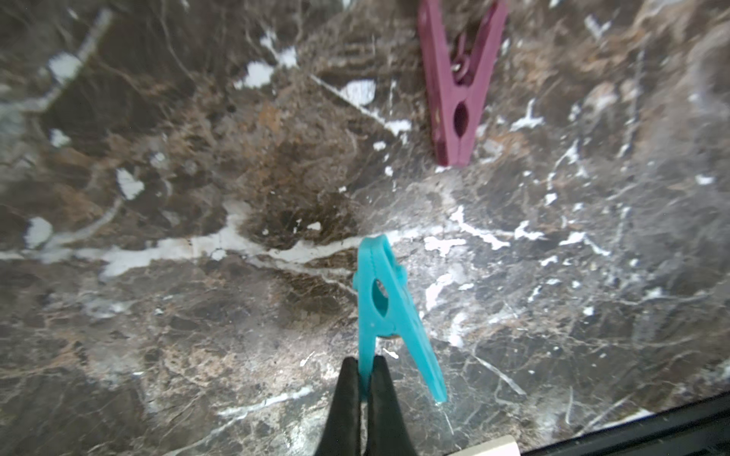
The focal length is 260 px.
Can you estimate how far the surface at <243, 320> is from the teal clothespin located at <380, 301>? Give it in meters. About 0.074 meters.
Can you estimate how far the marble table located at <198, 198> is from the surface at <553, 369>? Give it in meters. About 0.202 meters.
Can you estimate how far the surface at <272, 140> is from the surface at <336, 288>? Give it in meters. About 0.066 meters.
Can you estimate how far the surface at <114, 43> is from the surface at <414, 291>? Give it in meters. About 0.145 meters.
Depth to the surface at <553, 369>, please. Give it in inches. About 5.8 inches.
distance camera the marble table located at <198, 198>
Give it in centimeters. About 10.2 centimeters.
